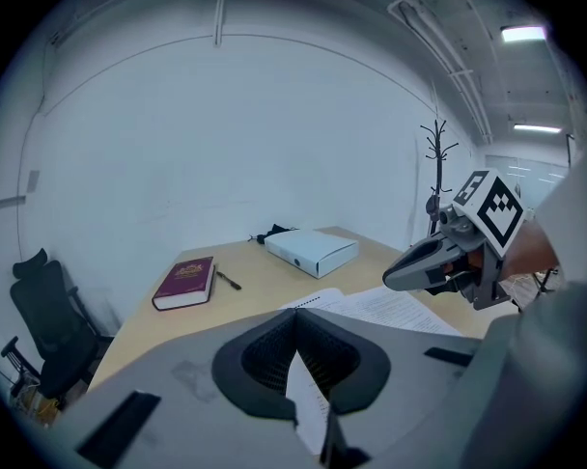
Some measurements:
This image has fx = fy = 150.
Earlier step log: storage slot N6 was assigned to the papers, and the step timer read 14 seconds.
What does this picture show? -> It shows a wide-angle view from a gripper over a desk holding a red book, a pen, a pale box and papers, with a second hand-held gripper on the right.
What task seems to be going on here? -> Handling papers on a desk with grippers.
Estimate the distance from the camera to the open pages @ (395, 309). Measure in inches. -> 10.1 inches
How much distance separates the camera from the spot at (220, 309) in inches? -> 12.2 inches
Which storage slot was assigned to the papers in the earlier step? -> The papers were assigned to storage slot N6.
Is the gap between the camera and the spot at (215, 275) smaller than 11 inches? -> no
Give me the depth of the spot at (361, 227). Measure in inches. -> 42.6 inches
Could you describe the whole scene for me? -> A light wooden desk stands against a plain white wall, with a dark red book, a black pen, a pale blue box and some white papers on it. A gripper fills the bottom of the view, and another gripper with a black-and-white marker cube is held by a hand on the right. A black office chair sits to the left and a dark coat stand is in the background on the right.
